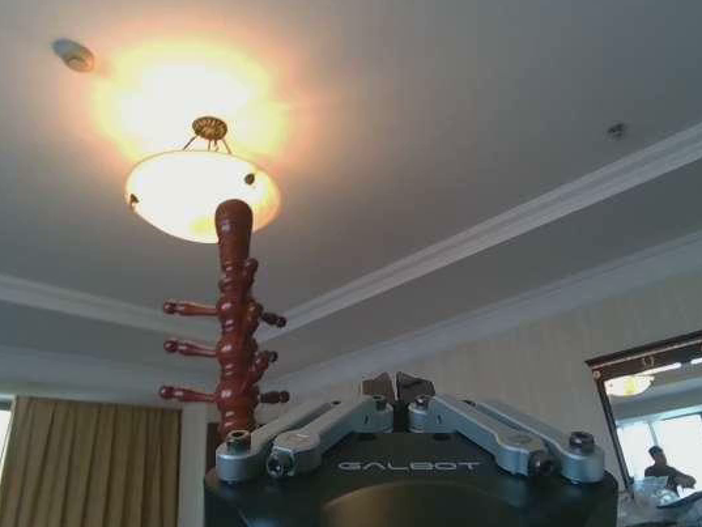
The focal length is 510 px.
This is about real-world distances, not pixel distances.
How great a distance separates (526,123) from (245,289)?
1.747 metres

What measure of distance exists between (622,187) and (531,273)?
1.003 metres

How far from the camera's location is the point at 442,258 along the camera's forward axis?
3.287m

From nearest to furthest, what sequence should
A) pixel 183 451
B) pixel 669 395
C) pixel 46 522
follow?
pixel 669 395, pixel 46 522, pixel 183 451

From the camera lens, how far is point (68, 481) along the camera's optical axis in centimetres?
450.2

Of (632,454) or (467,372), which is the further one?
(467,372)

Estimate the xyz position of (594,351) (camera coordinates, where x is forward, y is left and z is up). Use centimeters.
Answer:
(344.1, -167.0, -60.2)

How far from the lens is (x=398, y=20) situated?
178.9cm

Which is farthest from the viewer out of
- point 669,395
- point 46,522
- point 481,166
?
point 46,522

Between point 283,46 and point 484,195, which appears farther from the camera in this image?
point 484,195

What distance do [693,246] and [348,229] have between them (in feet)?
7.281

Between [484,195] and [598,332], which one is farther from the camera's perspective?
[598,332]

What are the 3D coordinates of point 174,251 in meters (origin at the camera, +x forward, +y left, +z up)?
(3.166, 1.079, 0.071)

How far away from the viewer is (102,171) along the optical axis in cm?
242.3

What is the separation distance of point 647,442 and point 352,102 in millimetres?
2700

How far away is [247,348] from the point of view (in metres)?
1.024

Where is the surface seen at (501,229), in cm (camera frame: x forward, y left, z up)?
(305.3, -90.4, 20.4)

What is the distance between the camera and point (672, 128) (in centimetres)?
242.2

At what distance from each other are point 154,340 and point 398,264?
7.154 ft

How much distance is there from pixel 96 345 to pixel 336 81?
331.1 centimetres

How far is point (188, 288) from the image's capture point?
3649mm

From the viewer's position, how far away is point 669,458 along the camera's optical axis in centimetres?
295.2

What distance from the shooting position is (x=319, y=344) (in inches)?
177.38
